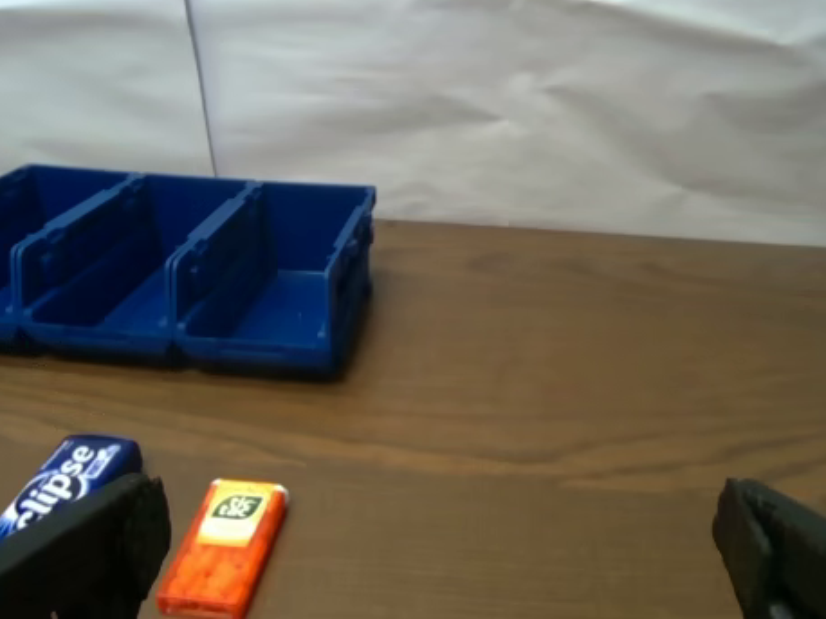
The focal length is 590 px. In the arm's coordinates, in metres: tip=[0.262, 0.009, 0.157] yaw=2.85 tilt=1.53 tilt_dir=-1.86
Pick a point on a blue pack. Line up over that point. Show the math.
Blue pack: at (92, 459)
Spot straight below the gripper: below the image
Error right in the image ≈ -0.174 m
Error up in the image ≈ 0.135 m
Image right, in the arm's axes = (cos(yaw), sin(yaw)) = (cos(2.85), sin(2.85)) = (-0.958, 0.287)
Image up, in the arm's axes = (-sin(yaw), cos(yaw)) = (-0.287, -0.958)
Move = error right × image right + error up × image up = -0.174 × (-0.958, 0.287) + 0.135 × (-0.287, -0.958) = (0.128, -0.179) m
New position = tip + move = (0.262, 0.009) + (0.128, -0.179) = (0.390, -0.170) m
Distance to move = √(0.128² + (-0.179)²) = 0.220 m
Already lined up (within 0.02 m)? 0.220 ≥ 0.02, so no
